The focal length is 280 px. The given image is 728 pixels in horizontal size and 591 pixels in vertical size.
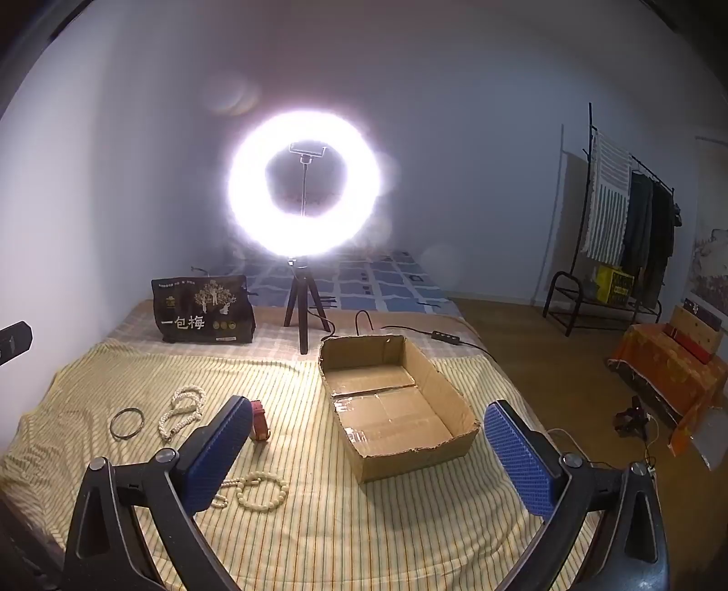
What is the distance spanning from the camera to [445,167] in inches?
64.09

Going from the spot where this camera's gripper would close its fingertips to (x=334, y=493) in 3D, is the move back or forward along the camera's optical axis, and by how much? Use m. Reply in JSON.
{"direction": "forward", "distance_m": 0.158}

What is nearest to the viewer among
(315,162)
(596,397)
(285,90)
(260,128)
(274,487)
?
(274,487)

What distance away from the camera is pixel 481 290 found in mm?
2022

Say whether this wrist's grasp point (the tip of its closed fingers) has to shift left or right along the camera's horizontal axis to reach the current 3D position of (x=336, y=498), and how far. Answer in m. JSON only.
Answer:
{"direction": "left", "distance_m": 0.036}

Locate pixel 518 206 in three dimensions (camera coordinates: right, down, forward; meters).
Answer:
(1.121, -0.807, 1.736)

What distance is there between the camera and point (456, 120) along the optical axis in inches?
58.02

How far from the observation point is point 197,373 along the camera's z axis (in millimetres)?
451

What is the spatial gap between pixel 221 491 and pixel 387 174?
71.37 inches

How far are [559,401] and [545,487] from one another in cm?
124.4

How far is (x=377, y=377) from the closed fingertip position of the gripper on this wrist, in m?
0.383

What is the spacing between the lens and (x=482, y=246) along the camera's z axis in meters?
1.874

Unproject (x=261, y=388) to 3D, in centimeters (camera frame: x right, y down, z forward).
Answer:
(-18.0, 12.5, 44.8)

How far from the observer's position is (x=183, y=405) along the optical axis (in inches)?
14.83

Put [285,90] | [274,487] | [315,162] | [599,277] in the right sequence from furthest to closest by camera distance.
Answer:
[599,277], [285,90], [315,162], [274,487]

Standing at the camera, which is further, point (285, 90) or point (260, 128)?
point (285, 90)

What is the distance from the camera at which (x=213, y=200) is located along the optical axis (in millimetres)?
1072

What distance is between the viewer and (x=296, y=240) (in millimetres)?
534

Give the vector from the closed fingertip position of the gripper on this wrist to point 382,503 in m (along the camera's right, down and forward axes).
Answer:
(0.018, 0.185, 0.149)

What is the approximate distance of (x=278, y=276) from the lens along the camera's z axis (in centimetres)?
106.1

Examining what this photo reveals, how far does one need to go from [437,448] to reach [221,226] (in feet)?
4.403

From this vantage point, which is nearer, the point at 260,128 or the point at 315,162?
the point at 260,128

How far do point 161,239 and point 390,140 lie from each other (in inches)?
57.30

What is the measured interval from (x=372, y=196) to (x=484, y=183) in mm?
1579

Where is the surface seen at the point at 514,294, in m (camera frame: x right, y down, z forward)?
(1.198, -0.172, 2.038)

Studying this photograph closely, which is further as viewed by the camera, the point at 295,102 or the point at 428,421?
the point at 295,102

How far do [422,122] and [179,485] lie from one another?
1987 mm
